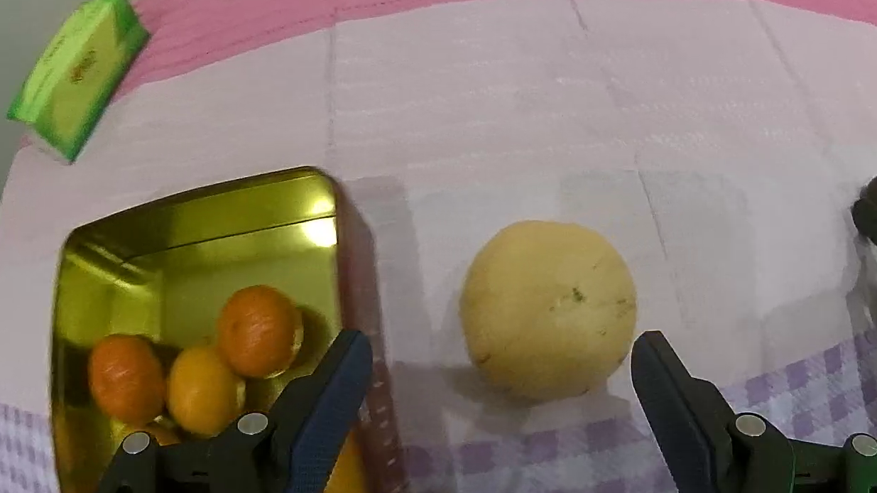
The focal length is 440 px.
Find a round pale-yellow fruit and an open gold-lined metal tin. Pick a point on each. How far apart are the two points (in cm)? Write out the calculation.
Round pale-yellow fruit: pixel (548, 309), depth ≈ 13.0 cm
Open gold-lined metal tin: pixel (214, 229), depth ≈ 17.8 cm
Difference across the image ≈ 15.3 cm
Depth difference = 17.8 - 13.0 = 4.8 cm
Total distance = √(difference across the image² + depth difference²) = √(15.3² + 4.8²) = 16.0 cm
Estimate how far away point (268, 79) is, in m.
0.23
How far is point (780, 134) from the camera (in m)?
0.21
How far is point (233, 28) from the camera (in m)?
0.25
